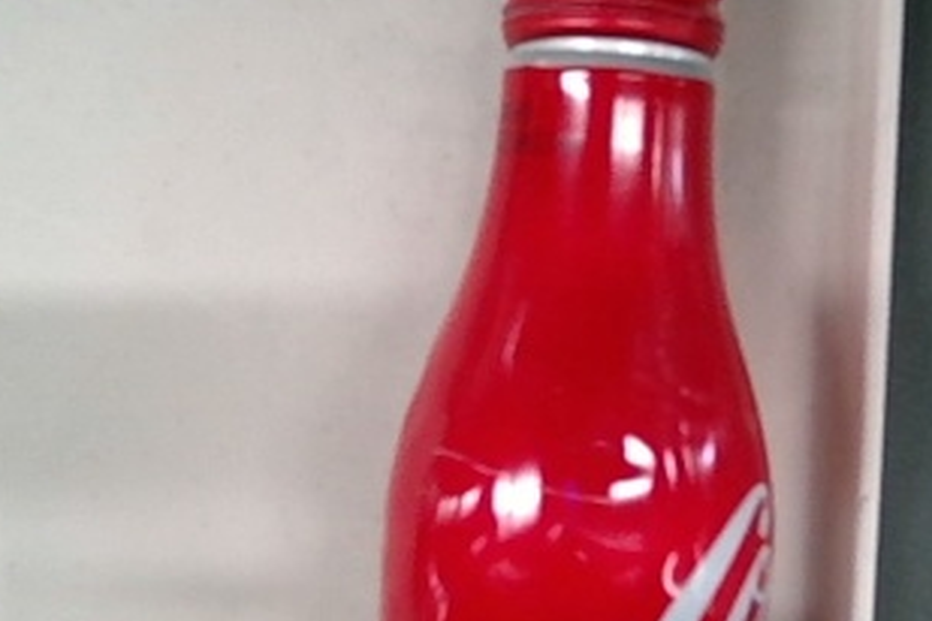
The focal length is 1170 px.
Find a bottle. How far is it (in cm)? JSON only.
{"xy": [586, 607], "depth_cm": 13.7}
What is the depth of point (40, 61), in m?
0.189
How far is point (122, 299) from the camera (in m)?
0.192
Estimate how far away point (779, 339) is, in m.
0.187
